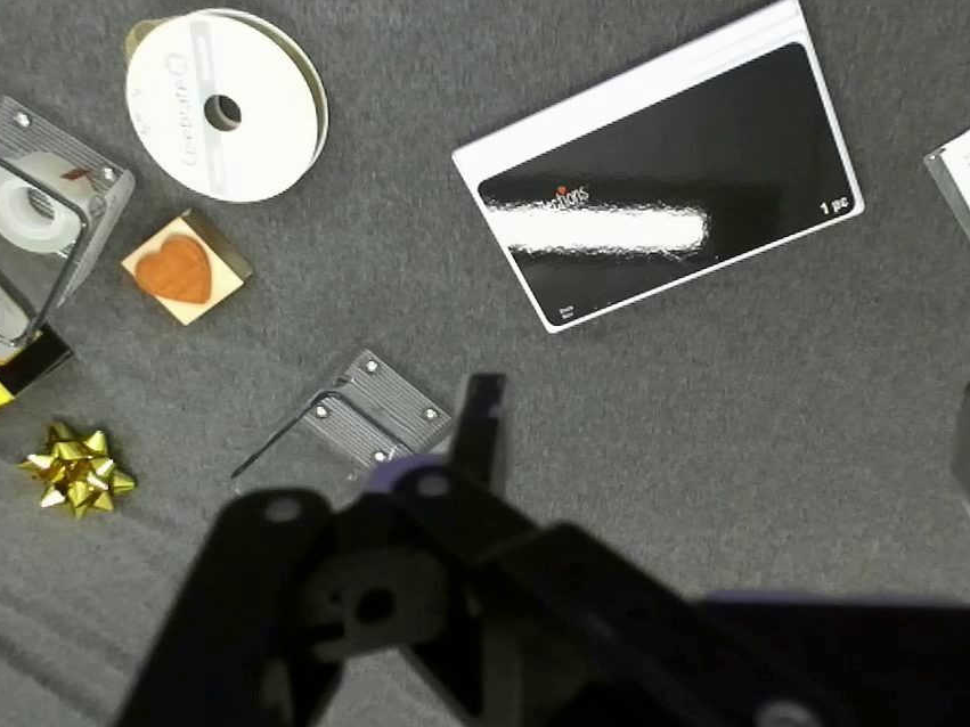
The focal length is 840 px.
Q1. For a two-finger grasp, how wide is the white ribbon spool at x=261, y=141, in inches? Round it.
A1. 4 inches.

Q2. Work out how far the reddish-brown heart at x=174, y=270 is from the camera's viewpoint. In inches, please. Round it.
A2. 19 inches.

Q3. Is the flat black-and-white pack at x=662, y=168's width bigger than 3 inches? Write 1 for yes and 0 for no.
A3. 1

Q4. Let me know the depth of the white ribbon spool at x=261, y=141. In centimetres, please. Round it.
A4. 45 centimetres.

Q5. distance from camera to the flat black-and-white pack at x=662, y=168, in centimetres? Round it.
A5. 47 centimetres.

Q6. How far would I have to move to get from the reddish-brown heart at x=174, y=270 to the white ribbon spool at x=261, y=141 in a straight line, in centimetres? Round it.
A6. 10 centimetres.

